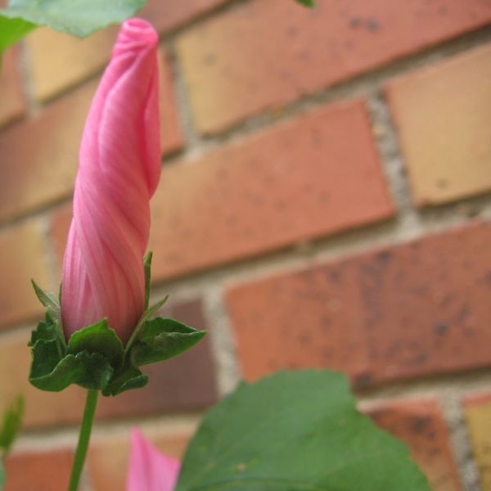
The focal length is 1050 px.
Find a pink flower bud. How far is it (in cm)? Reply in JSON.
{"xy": [115, 191], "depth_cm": 16.2}
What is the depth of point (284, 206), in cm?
30.8
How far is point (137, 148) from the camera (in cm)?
15.9
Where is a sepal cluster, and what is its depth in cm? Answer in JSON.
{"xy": [103, 349], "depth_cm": 17.2}
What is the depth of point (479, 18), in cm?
26.8
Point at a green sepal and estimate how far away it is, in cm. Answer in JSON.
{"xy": [69, 370], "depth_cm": 17.1}
